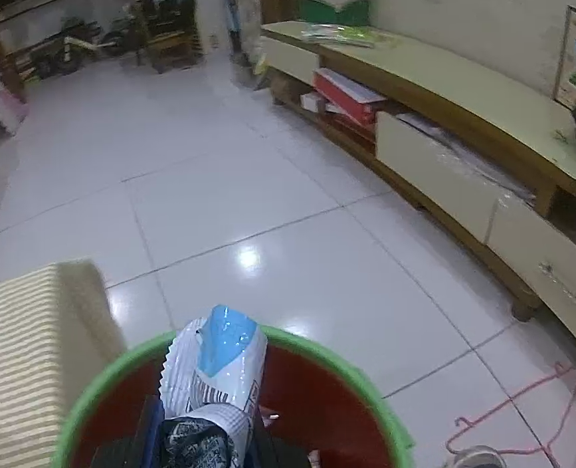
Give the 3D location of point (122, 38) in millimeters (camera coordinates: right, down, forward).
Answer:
(-1530, -2073, 3601)

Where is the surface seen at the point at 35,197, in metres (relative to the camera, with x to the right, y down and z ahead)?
(-1.043, -0.193, 1.490)

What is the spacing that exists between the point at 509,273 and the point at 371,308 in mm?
362

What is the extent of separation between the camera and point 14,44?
131.84 inches

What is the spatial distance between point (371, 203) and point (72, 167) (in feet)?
4.279

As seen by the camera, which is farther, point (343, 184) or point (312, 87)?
point (312, 87)

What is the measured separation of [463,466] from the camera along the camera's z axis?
1.665 ft

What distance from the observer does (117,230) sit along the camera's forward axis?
1.232m

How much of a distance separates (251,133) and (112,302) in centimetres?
98.1

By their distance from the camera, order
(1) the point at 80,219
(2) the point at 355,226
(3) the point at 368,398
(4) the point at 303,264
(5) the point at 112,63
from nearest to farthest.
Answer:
(3) the point at 368,398, (4) the point at 303,264, (2) the point at 355,226, (1) the point at 80,219, (5) the point at 112,63

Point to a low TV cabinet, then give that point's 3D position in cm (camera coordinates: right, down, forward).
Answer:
(463, 127), at (42.6, -26.4, 89.9)

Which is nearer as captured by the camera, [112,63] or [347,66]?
[347,66]

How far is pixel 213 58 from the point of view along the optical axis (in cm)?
283.6

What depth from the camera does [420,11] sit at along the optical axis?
1.311 metres

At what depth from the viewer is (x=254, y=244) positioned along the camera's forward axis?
1.121 metres

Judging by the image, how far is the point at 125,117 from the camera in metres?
2.077

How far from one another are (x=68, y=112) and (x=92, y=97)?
0.249m

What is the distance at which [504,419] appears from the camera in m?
0.682
